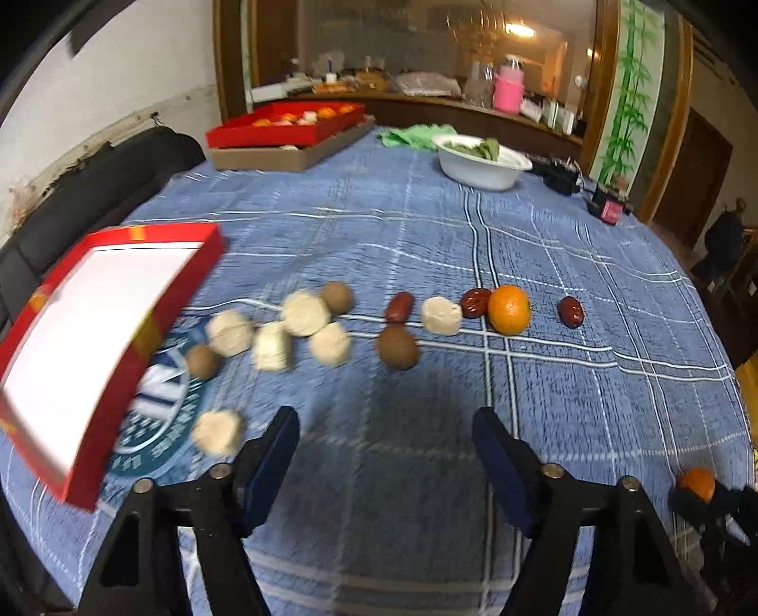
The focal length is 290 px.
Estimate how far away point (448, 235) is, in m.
0.26
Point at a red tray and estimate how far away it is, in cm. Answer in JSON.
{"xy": [238, 133], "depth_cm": 35.4}
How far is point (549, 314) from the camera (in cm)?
20.4
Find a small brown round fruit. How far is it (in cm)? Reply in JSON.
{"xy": [203, 364], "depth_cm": 14.8}
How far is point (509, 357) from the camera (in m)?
0.18
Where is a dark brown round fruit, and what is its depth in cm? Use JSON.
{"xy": [396, 343], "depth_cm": 15.7}
